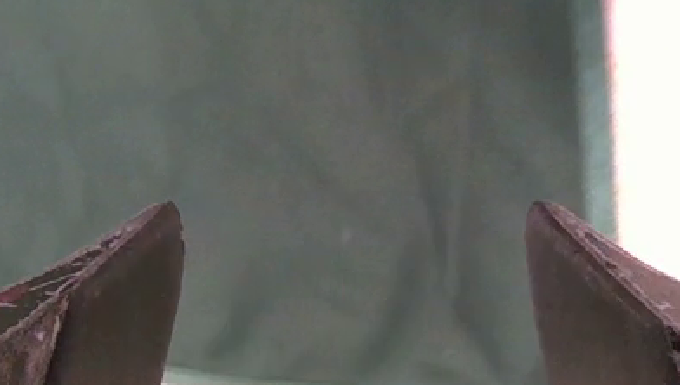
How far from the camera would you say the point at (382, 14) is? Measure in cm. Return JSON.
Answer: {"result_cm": 20.9}
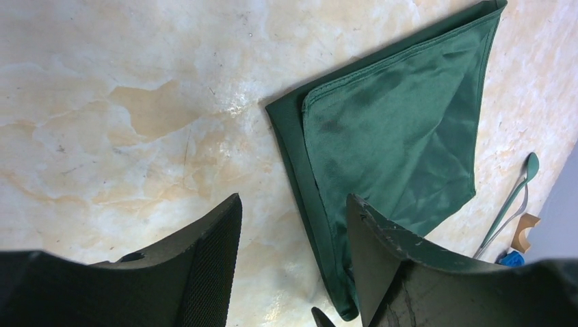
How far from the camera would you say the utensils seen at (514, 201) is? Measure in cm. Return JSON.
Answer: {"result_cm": 49.8}
